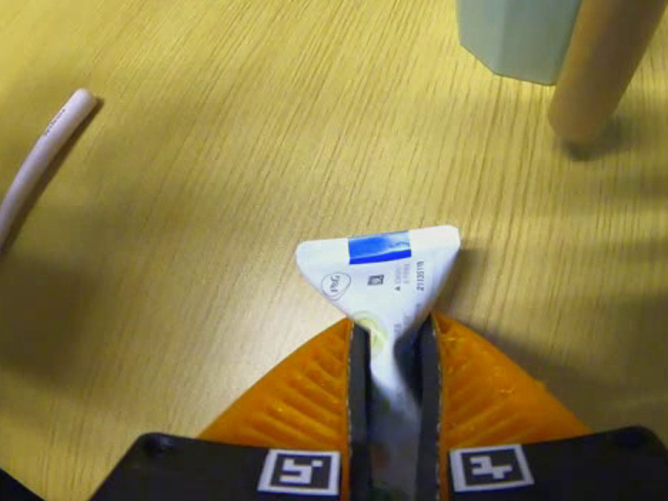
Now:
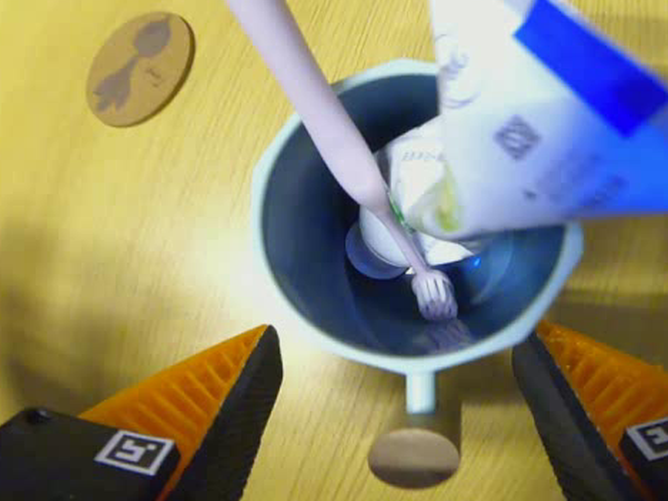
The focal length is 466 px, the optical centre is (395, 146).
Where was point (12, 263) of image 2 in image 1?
[35, 115]
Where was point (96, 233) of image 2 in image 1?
[163, 58]
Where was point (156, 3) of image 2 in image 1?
out of view
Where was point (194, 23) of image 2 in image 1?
out of view
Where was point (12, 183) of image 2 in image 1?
[59, 44]
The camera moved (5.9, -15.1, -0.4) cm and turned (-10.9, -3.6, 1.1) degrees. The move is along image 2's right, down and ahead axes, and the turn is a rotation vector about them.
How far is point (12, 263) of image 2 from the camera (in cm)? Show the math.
Match in image 1: (35, 115)
Lens distortion: too large to triangulate
Estimated depth ≈ 23.0 cm
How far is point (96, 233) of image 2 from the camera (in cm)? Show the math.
Match in image 1: (163, 58)
Lens distortion: too large to triangulate
Estimated depth ≈ 22.5 cm
